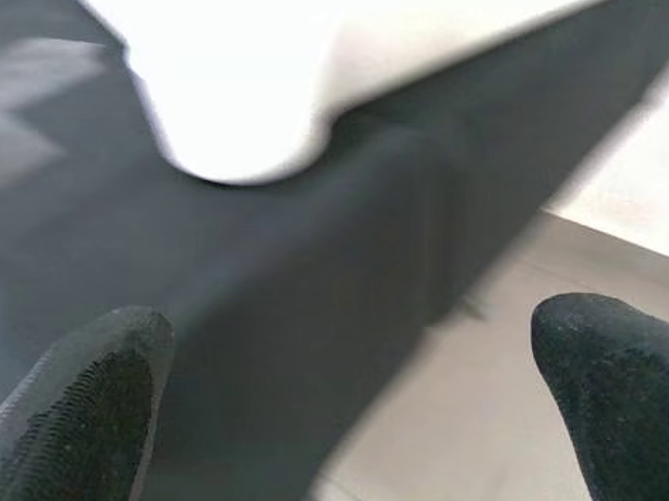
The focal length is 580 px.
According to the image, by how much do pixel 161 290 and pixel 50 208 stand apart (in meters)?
0.074

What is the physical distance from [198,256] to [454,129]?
0.408ft

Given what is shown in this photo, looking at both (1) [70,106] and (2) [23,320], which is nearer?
(2) [23,320]

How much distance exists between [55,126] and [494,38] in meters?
0.216

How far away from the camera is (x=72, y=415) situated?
6.7 centimetres

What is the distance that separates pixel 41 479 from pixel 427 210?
202mm

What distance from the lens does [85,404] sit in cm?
6.9

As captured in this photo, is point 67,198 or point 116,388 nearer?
point 116,388

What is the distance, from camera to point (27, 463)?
60 millimetres

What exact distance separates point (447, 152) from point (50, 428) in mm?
209

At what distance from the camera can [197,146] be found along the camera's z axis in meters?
0.221

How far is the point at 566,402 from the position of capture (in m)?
0.089

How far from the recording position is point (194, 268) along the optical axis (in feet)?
0.644

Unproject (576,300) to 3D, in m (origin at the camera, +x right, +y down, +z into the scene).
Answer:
(0.039, 0.008, 0.095)

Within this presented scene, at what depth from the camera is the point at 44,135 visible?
0.264m

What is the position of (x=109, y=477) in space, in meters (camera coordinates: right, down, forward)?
(-0.029, 0.029, 0.072)

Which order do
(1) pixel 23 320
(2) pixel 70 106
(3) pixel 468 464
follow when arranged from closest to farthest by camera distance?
(1) pixel 23 320, (2) pixel 70 106, (3) pixel 468 464

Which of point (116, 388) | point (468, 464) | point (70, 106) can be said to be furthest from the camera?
point (468, 464)

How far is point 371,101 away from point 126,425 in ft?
0.676

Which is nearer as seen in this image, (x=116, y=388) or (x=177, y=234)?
(x=116, y=388)

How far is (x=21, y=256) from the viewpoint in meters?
0.208

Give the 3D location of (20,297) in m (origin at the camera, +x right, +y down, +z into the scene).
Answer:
(-0.108, 0.016, 0.193)

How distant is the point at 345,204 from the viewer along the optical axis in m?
0.219
